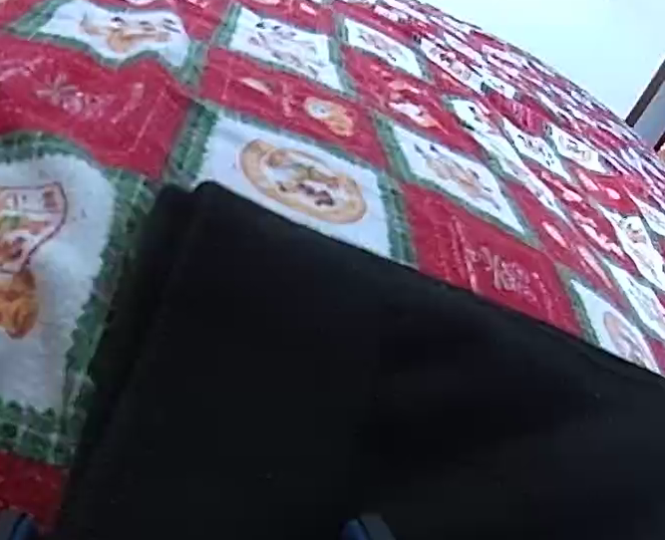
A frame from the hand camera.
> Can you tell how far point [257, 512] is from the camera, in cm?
10.8 centimeters
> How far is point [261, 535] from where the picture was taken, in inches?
4.1 inches
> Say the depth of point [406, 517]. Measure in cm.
12.4 centimeters
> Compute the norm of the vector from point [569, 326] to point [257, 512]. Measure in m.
0.199 meters
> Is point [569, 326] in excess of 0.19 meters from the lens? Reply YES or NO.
YES
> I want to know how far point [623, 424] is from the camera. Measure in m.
0.189 meters
